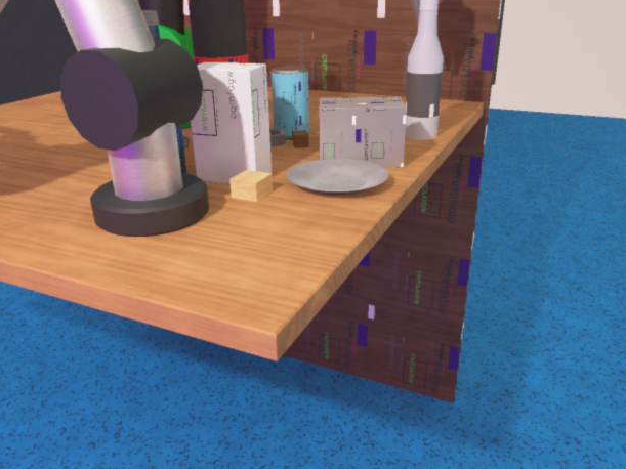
Input: Which is nearest the camera out of the block at [251, 185] and the bottle at [424, 76]?
Output: the block
Input: How far into the scene is the box at [232, 122], counting from the camera? Round it.
Output: 77 centimetres
Input: Find the distance between the box at [232, 122] and the block at [251, 185]. Round it.
Output: 10 centimetres
Input: Along the viewing direction, how far away is pixel [180, 213]? Round it.
Output: 66 centimetres
Input: Pixel [444, 353] closer than 60 centimetres to the lens?
Output: no
Input: Camera-to-pixel [208, 86] range? Round it.
Output: 76 centimetres
Input: which of pixel [317, 427] and pixel [604, 274] does the camera see from farther away
Output: pixel [604, 274]
Input: Next, the distance between pixel [180, 213] and the bottle at [424, 76]. Round it.
Output: 52 centimetres
